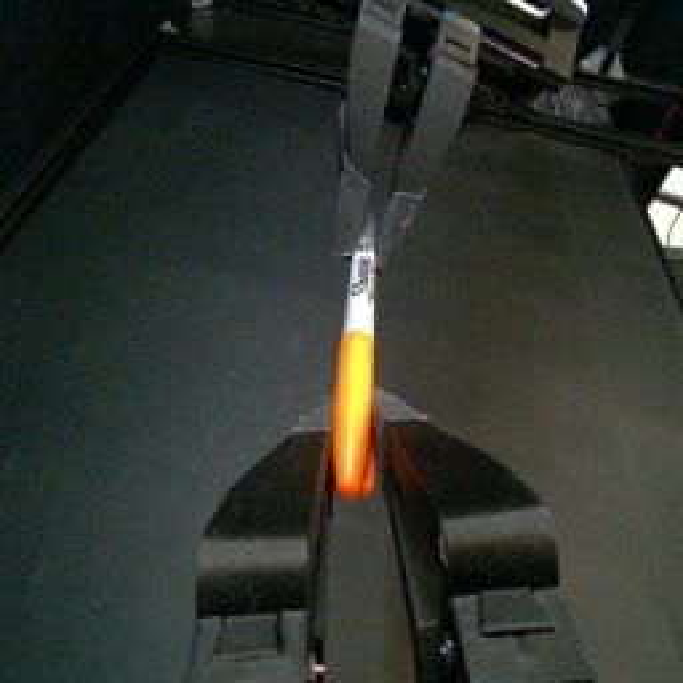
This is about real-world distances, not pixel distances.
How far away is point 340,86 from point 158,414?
0.48 meters

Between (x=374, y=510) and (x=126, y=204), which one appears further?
(x=126, y=204)

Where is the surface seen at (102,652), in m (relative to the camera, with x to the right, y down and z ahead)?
(-0.149, 0.143, 0.258)

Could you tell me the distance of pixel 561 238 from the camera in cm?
50.7

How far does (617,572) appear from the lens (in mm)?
309

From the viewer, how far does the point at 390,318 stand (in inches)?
16.47

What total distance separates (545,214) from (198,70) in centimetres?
52.7

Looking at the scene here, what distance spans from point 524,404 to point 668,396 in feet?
0.49

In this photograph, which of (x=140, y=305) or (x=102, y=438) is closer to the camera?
(x=102, y=438)

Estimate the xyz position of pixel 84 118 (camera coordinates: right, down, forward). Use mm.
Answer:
(-326, -216, 524)

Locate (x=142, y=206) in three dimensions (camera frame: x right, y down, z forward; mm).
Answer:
(-225, -119, 470)

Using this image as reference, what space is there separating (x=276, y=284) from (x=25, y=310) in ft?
0.76

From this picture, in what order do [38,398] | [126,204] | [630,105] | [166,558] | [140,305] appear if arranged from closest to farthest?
[166,558] < [38,398] < [140,305] < [126,204] < [630,105]

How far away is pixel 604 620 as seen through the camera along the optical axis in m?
0.29

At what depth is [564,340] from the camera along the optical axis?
42.2 cm

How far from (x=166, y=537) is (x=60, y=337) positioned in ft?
0.61

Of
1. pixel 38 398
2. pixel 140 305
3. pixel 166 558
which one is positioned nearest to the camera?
pixel 166 558

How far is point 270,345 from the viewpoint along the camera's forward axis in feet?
1.28

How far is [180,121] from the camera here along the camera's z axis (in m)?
0.56

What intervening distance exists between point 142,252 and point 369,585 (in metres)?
0.33

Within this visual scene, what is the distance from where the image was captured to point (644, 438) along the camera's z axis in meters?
0.37

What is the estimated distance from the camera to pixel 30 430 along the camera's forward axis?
32.7cm

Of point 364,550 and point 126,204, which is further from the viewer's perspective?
point 126,204
